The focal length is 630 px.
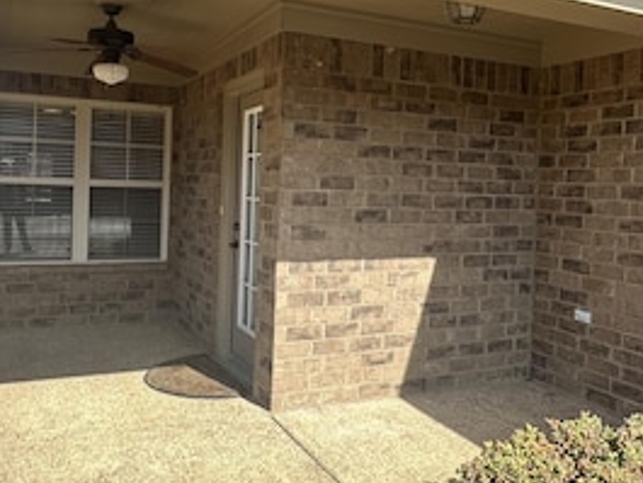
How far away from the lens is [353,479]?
3524 mm

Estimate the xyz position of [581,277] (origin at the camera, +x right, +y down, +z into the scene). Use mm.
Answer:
(1979, 258, 4905)

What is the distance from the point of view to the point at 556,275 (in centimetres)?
512

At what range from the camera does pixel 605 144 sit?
15.3ft

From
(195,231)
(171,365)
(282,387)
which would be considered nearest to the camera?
(282,387)

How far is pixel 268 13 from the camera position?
4.38 metres

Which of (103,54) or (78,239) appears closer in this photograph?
(103,54)

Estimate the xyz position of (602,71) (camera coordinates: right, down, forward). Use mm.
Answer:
(2082, -1281, 4667)

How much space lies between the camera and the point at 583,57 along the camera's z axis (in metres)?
4.79

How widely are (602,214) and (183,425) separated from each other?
3.34 meters

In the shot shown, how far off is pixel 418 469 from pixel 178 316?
4110 millimetres

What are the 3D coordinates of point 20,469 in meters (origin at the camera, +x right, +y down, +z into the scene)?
(-1.64, 1.23, 3.44)

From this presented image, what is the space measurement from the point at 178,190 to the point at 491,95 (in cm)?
365

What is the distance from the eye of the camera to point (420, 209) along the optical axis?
481 centimetres

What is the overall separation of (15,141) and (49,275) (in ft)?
4.80

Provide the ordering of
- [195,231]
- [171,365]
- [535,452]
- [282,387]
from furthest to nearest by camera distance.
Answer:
[195,231] > [171,365] > [282,387] > [535,452]

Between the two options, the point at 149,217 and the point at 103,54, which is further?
the point at 149,217

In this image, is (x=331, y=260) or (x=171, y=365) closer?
(x=331, y=260)

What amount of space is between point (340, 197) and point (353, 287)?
0.66 meters

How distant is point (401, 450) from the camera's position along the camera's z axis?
3925 millimetres

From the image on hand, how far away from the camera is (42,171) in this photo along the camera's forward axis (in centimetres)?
662

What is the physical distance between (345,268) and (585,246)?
1872 millimetres

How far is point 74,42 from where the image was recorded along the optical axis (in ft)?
16.6
